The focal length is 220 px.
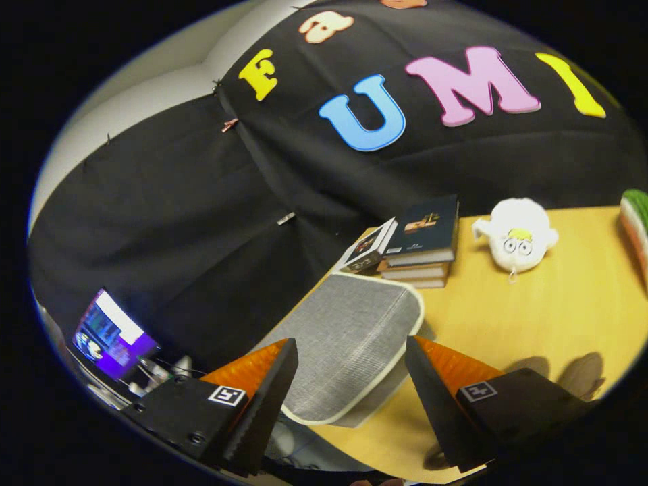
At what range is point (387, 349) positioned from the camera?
27.0 centimetres

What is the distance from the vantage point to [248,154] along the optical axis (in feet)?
3.74

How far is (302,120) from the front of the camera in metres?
0.85

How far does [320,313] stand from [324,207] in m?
0.81

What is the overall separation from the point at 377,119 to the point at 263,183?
0.73 metres

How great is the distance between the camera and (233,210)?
107.3 cm

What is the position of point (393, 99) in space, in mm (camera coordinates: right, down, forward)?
(213, -572, 581)

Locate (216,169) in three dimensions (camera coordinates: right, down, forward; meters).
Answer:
(-0.598, -0.460, 1.048)

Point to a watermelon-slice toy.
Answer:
[647, 239]

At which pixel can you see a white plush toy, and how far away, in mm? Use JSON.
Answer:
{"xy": [519, 236], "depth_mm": 321}

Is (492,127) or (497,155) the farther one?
(497,155)

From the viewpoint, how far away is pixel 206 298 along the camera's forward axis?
937 mm

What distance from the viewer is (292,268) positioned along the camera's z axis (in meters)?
1.17

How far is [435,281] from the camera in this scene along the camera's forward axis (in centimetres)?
46.8

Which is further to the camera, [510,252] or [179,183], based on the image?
[179,183]

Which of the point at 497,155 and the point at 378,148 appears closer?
the point at 497,155

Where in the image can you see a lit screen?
(111,334)

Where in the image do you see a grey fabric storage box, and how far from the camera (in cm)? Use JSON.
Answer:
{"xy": [347, 341], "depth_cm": 26.9}

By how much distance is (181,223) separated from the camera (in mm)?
927

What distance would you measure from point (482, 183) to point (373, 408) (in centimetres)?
78.3

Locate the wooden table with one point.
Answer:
[556, 317]

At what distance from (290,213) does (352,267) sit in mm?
656
